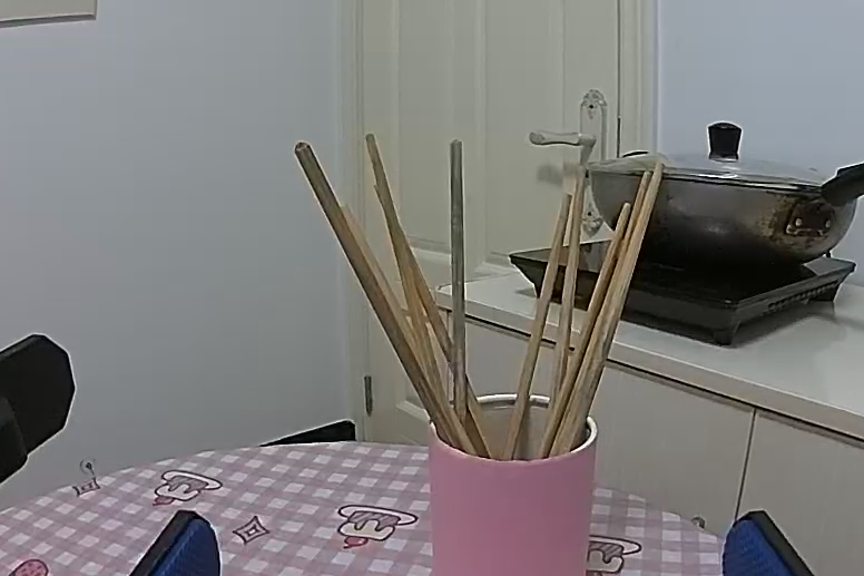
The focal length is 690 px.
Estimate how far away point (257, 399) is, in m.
1.536
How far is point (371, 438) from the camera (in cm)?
164.9
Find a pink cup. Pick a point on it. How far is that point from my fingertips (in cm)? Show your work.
Where the fingertips would meet: at (475, 525), depth: about 12.9 cm
Pink cup: at (512, 524), depth: about 25.0 cm
Forward = object depth - fingertip depth = 25.0 - 12.9 = 12.1 cm
Right of the fingertips: about 1.5 cm
Down from the fingertips: about 3.4 cm
Distance = sqrt(forward^2 + right^2 + down^2) = sqrt(12.1^2 + 1.5^2 + 3.4^2) = 12.7 cm
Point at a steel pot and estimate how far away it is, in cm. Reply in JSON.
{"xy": [723, 207], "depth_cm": 52.1}
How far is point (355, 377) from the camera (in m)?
1.650
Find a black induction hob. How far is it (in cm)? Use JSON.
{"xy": [709, 303], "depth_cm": 49.2}
